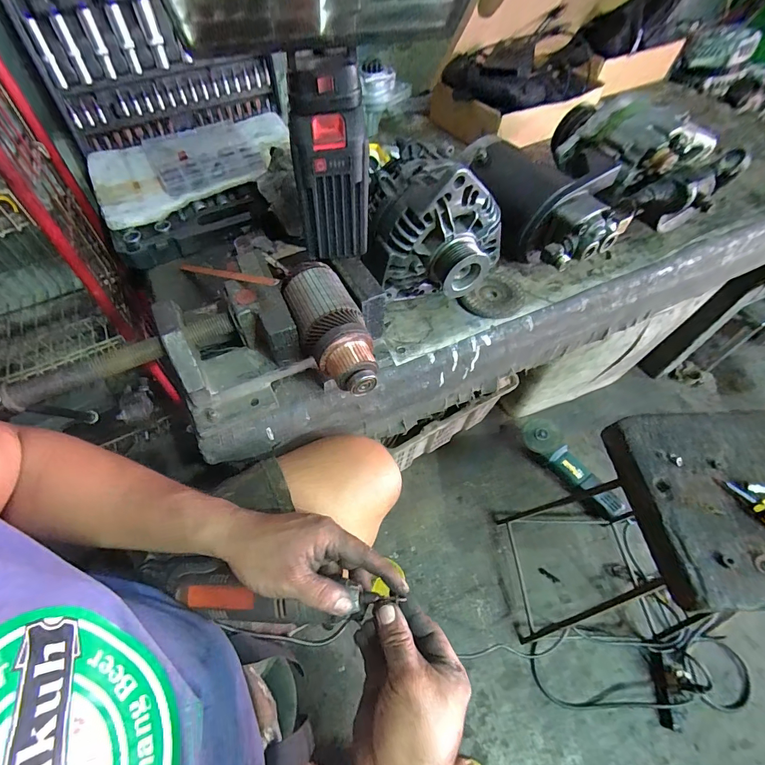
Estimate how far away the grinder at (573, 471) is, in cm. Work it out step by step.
Endpoints: (523, 422), (619, 518)
Real size ≈ 34.2 cm
Size in pixels = sqrt((619 - 523)^2 + (518 - 422)^2) = 136 px
Focal length ≈ 380 px
Distance from the camera = focal length * real size / size in pixels = 380 * 34.2 / 136 = 95.6 cm
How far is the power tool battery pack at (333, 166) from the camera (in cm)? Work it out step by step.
Endpoints: (318, 53), (342, 258)
Real size ≈ 21.4 cm
Size in pixels = sqrt((342 - 318)^2 + (258 - 53)^2) = 206 px
Distance from the camera = focal length * real size / size in pixels = 380 * 21.4 / 206 = 39.5 cm
